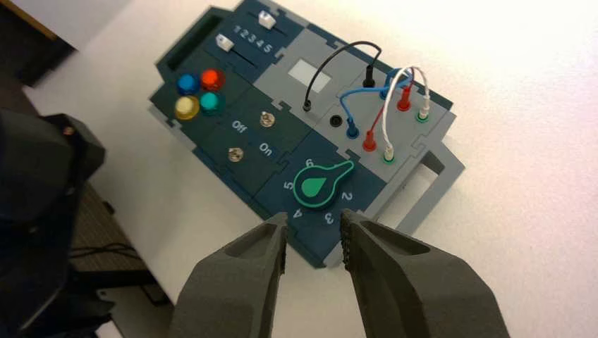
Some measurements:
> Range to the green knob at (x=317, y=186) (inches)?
About 11.3 in from the camera.
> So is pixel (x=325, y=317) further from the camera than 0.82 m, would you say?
No
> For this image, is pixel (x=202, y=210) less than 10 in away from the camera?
No
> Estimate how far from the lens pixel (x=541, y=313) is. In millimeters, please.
It's roughly 295 mm from the lens.
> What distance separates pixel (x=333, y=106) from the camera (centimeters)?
I'd estimate 33.2 cm.
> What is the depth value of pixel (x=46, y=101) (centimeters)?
I'd say 56.0 cm.
